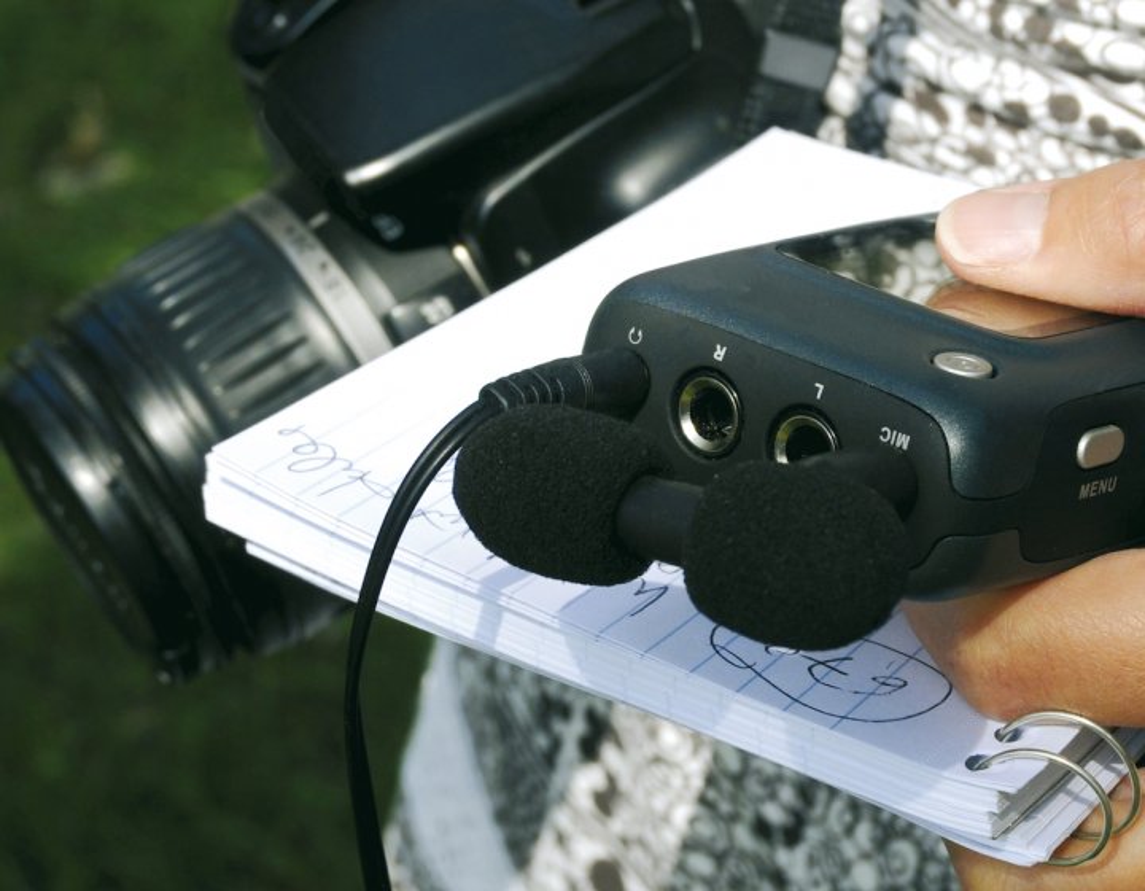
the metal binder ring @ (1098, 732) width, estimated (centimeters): 1.9
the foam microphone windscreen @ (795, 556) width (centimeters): 2.7
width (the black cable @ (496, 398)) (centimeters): 0.3
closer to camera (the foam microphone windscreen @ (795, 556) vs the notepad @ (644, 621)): foam microphone windscreen
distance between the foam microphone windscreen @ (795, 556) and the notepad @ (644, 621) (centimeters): 6.2
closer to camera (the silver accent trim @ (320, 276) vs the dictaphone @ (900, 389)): dictaphone
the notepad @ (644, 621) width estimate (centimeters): 8.8
